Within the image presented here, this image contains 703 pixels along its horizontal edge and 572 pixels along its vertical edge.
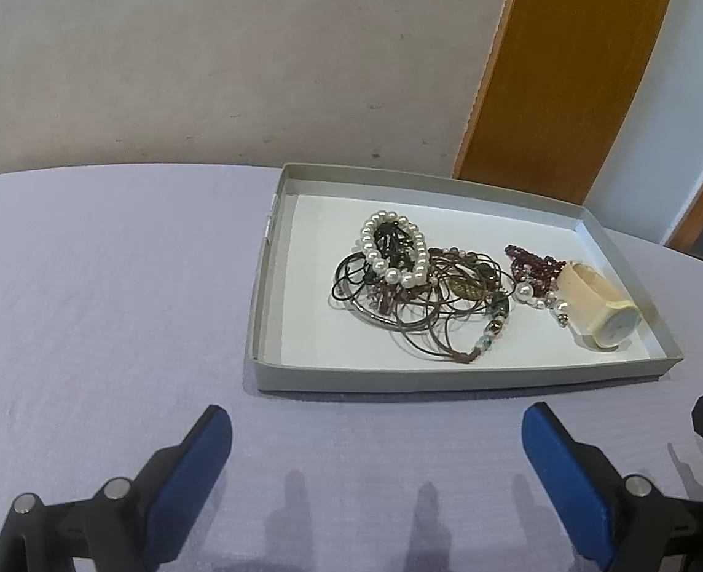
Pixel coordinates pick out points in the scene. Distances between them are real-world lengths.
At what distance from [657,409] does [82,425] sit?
366 mm

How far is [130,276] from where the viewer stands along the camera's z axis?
0.224 m

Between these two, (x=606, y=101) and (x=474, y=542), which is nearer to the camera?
(x=474, y=542)

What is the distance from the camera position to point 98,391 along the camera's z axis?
0.164 m

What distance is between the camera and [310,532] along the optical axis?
135 mm

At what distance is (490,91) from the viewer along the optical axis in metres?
0.297

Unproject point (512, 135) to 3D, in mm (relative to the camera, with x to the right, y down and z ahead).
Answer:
(154, -150, 326)

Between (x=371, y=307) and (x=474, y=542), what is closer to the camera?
(x=474, y=542)

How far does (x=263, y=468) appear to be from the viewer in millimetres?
153

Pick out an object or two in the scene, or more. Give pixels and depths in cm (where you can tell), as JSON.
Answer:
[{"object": "pearl bracelet", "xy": [397, 270]}, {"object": "shallow grey tray", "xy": [261, 332]}, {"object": "cream wristwatch", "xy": [595, 306], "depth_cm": 21.8}]

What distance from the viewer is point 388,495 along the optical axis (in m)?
0.151

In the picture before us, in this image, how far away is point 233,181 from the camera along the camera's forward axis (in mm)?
318

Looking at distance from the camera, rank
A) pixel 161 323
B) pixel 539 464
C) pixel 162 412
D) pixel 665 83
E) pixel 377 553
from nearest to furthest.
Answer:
pixel 539 464 → pixel 377 553 → pixel 162 412 → pixel 161 323 → pixel 665 83

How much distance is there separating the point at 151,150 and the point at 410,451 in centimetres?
38.0

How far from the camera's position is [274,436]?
0.165 m

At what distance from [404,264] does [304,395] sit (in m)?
0.109

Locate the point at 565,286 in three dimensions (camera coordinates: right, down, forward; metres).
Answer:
(0.157, -0.001, 0.247)

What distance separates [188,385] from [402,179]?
230 mm
